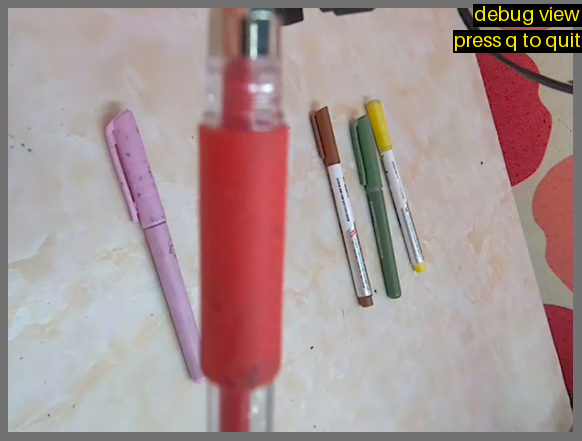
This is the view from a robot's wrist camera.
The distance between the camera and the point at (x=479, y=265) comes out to 55.6 centimetres.
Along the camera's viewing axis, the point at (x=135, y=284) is 25.5 centimetres out.
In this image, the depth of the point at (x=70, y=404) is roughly 22.2 centimetres.
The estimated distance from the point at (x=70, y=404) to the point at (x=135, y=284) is 5.9 centimetres.
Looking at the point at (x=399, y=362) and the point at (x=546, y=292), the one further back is the point at (x=546, y=292).
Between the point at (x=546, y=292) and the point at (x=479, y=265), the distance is 22.5 centimetres.
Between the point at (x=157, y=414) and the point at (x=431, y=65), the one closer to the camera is the point at (x=157, y=414).
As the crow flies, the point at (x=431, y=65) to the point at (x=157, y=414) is 45.4 centimetres.
